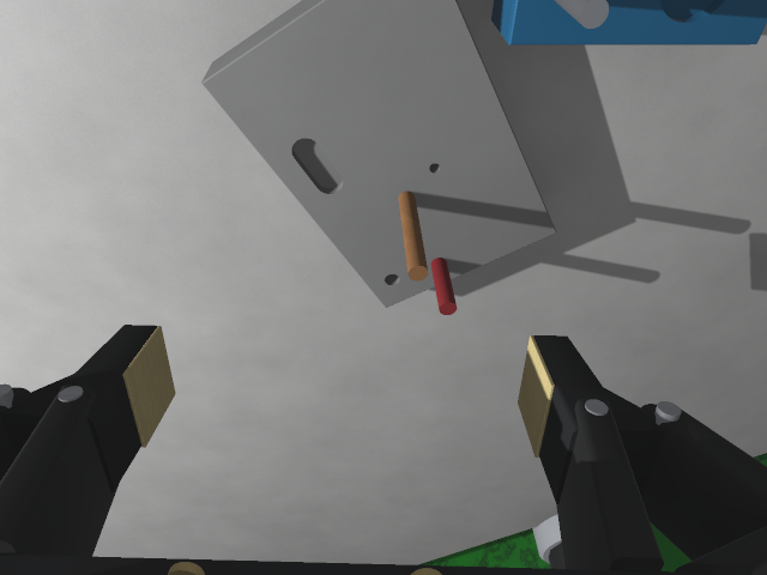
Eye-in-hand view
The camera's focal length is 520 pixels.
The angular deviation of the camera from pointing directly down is 42 deg.
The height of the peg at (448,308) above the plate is 1 in.
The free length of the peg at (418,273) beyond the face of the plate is 2 in.
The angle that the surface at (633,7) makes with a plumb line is 90 deg.
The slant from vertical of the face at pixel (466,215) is 90 deg.
